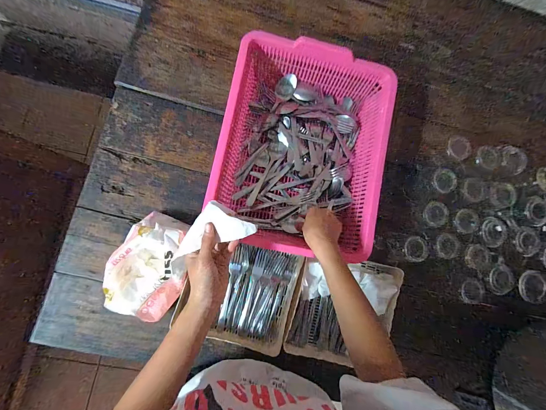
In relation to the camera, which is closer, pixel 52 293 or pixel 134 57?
pixel 52 293

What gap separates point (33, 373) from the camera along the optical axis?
3.369 ft

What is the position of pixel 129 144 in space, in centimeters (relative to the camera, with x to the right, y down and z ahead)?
(-31.6, -13.2, 57.0)

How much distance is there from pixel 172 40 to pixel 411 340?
90.6 centimetres

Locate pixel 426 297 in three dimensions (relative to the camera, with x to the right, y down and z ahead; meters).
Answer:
(0.353, 0.214, 0.581)

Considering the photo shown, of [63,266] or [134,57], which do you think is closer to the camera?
[63,266]

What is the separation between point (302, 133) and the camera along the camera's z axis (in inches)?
22.25

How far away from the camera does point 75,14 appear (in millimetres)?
1319

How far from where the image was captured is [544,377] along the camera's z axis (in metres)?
0.44

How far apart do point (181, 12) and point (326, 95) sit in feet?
1.30

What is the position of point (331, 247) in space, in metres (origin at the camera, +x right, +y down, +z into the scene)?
(0.100, 0.072, 0.434)

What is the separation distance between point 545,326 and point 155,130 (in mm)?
882

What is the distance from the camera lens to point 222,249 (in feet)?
1.24

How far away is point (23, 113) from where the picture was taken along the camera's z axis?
4.447 feet

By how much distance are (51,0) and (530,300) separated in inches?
84.82

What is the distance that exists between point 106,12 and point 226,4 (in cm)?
107.7

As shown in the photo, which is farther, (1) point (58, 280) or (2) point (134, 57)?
(2) point (134, 57)

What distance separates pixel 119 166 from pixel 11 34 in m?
1.61

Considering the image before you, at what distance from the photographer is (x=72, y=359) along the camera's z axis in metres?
1.11

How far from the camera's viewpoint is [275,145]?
559 millimetres

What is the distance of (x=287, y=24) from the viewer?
65.1 cm
